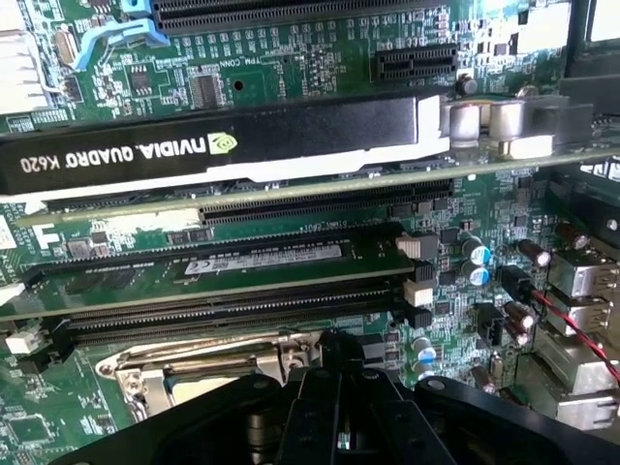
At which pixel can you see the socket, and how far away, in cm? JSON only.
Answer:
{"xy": [194, 374], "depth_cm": 16.3}

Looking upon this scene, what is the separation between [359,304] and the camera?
0.155 meters

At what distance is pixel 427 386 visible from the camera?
101 millimetres

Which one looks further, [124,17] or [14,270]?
[14,270]

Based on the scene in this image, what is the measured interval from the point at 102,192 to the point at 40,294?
86mm

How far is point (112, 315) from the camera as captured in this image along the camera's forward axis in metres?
0.151

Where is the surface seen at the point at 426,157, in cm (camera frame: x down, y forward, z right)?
(-1.5, 7.0, 2.1)

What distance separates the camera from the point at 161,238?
0.473ft

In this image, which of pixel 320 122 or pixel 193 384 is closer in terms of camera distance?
pixel 320 122

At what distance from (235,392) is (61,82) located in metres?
0.109

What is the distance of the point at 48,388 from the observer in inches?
6.62

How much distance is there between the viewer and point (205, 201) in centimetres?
6.6

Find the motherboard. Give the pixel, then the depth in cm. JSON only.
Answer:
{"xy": [292, 58], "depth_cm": 12.3}

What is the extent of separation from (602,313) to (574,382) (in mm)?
29

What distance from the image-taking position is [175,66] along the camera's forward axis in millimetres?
122

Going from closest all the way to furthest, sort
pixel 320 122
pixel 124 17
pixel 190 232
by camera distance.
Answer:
pixel 320 122 → pixel 124 17 → pixel 190 232

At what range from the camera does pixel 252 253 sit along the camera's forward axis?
0.139m

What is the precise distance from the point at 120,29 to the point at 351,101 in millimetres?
80

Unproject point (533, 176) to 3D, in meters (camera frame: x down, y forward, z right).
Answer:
(-0.023, 0.144, 0.085)
